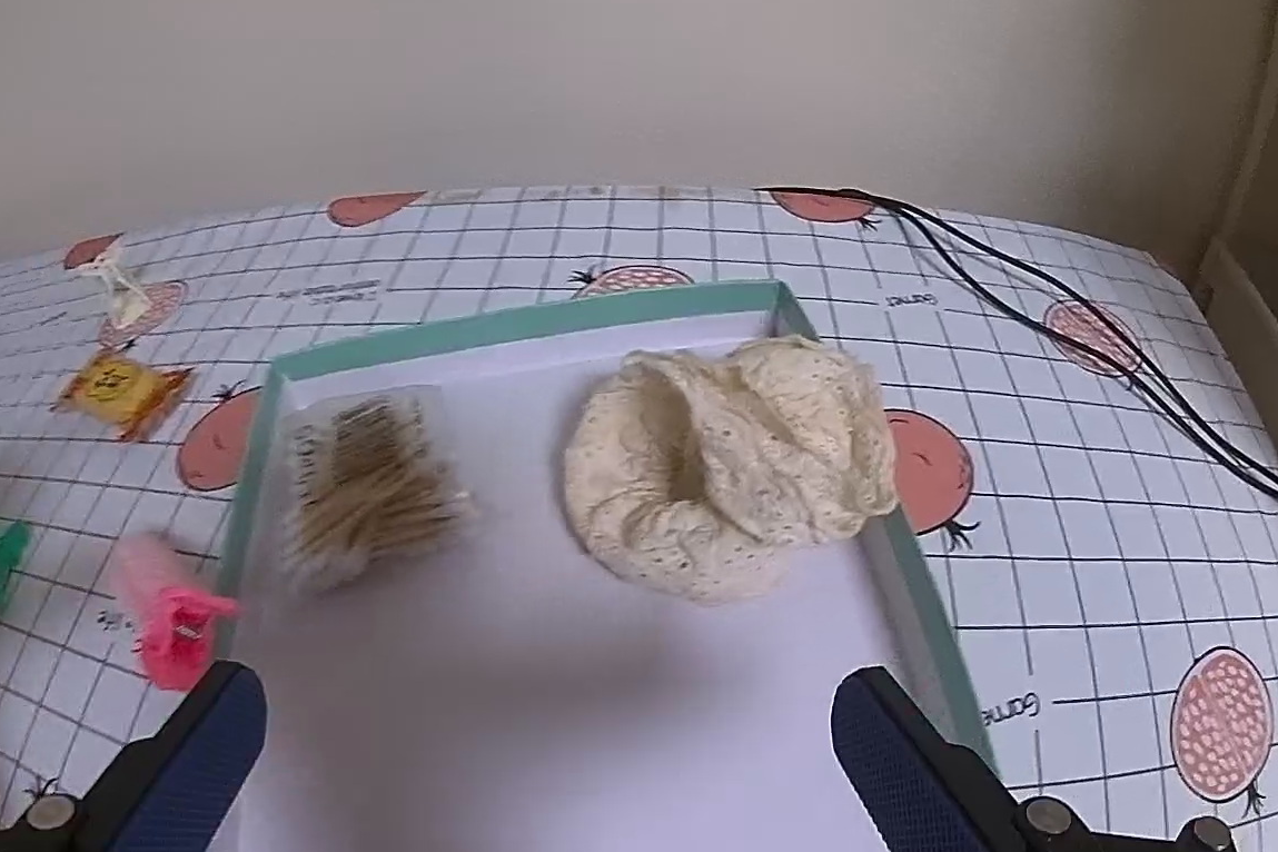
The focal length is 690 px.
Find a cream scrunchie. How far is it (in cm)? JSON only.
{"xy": [700, 468], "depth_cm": 21.4}
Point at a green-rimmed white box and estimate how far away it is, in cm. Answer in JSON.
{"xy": [545, 850], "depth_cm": 17.8}
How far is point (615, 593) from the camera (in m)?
0.23
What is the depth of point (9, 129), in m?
0.48
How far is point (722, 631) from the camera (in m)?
0.21
